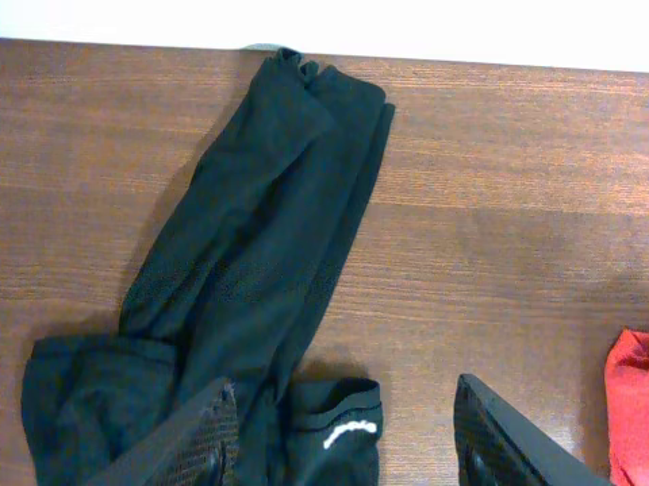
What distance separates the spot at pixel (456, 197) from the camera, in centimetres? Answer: 40.2
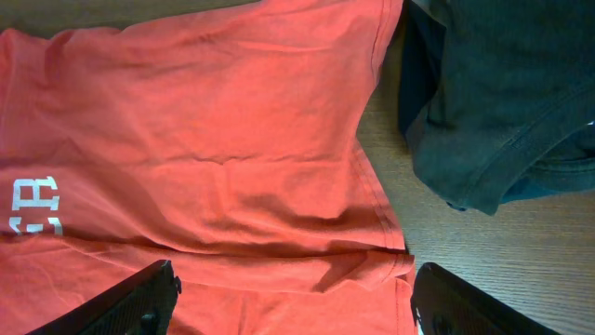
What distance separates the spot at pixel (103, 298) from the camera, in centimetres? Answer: 6.7
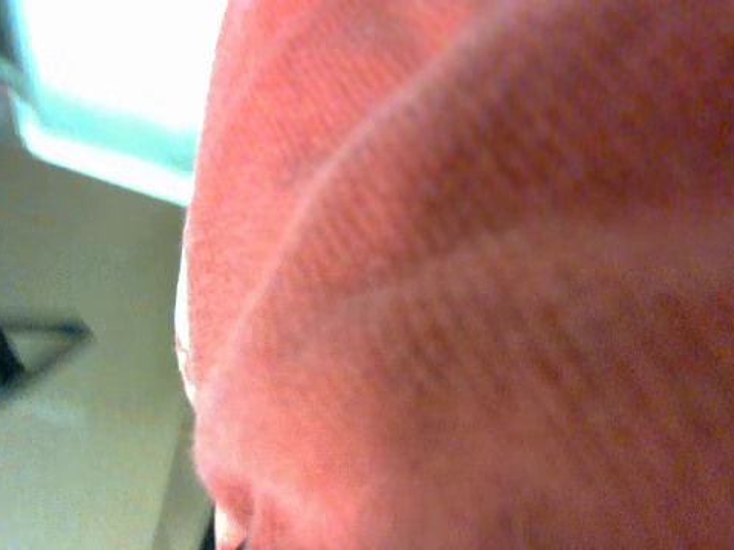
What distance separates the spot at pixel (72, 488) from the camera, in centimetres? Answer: 87.2
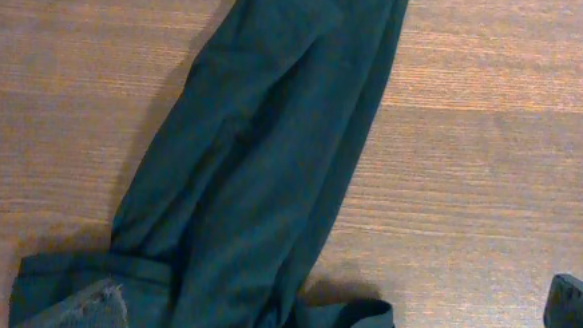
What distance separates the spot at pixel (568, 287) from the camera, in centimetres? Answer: 8.2
